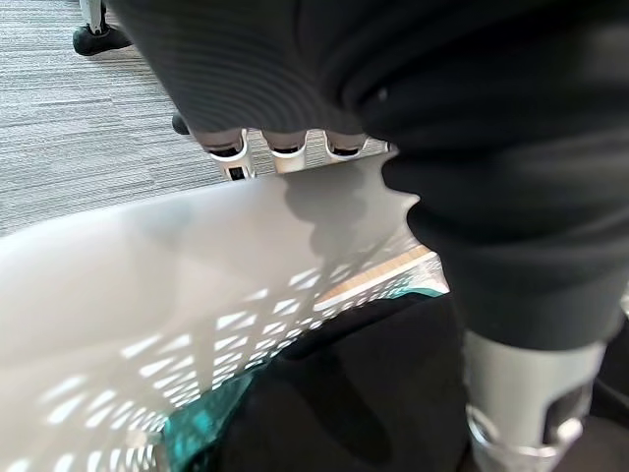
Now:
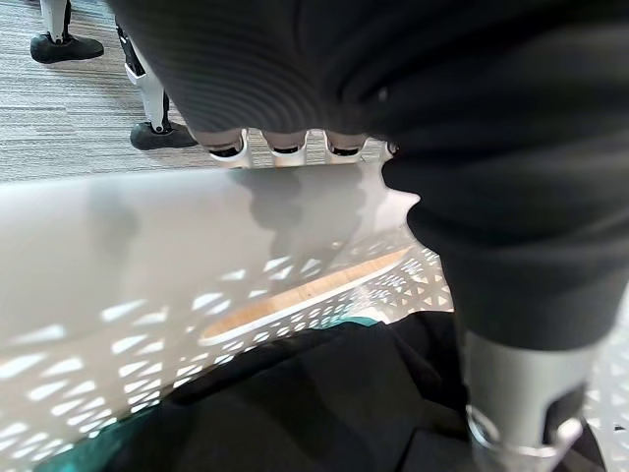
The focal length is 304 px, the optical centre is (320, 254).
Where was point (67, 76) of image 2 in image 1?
[108, 66]
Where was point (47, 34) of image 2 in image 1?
[87, 26]
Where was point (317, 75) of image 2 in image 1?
on the gripper
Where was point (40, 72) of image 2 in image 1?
[84, 65]
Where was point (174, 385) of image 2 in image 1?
[274, 348]
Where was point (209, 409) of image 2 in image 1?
[304, 367]
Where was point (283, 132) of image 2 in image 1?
on the gripper
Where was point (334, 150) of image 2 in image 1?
on the gripper
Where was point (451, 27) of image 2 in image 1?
on the gripper
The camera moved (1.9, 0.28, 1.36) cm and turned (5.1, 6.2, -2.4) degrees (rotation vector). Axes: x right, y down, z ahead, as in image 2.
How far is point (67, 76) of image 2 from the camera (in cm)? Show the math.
In image 1: (108, 66)
Lens distortion: small
Without the rotation = (108, 66) rotated by (-5.1, -6.2, 2.4) degrees = (76, 78)
Disparity in x = 76 - 67 = 9 px, too small to triangulate
Depth by eye ≈ 77.5 cm
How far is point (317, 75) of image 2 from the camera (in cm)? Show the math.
In image 1: it moves with the camera, so can't triangulate
Depth by eye ≈ 6.1 cm
